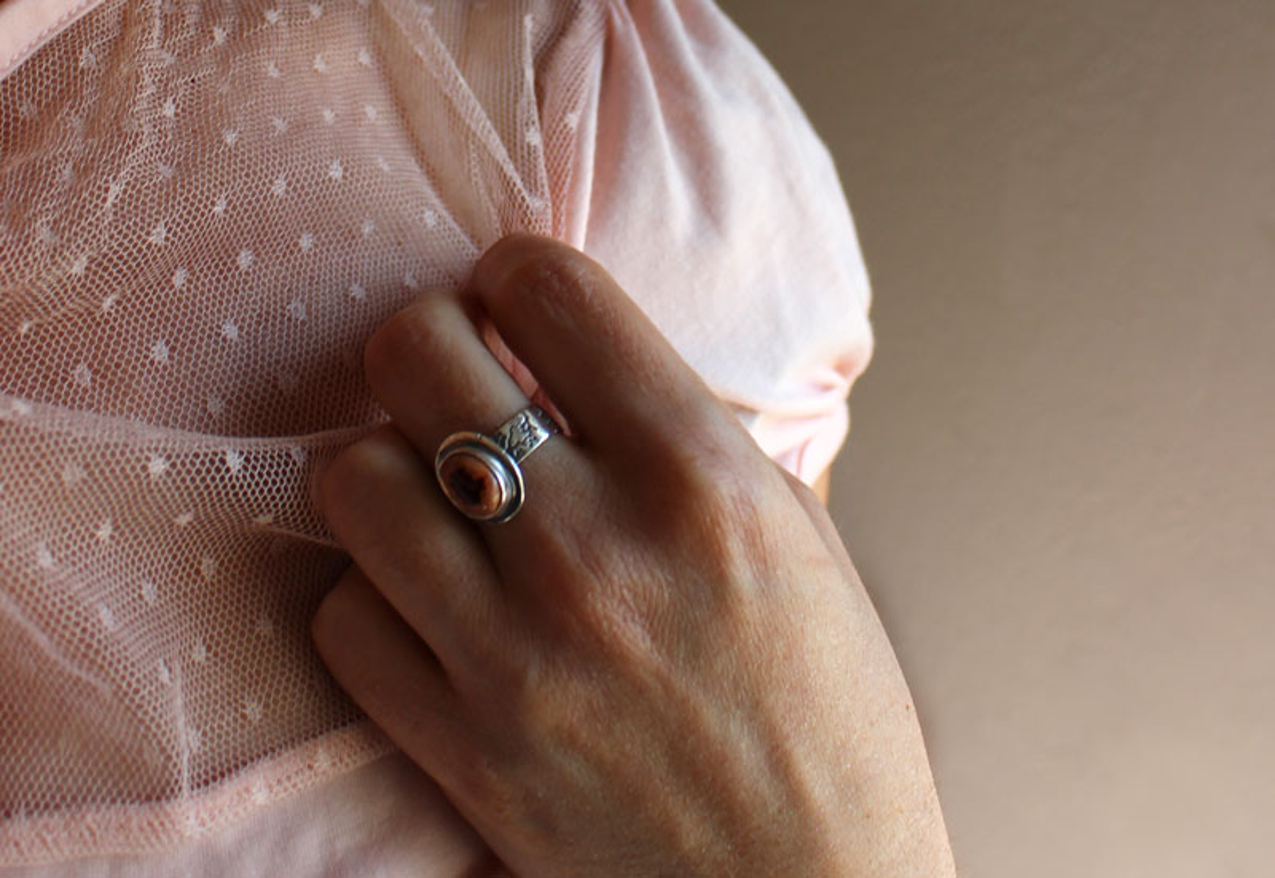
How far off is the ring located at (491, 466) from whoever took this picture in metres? 0.237
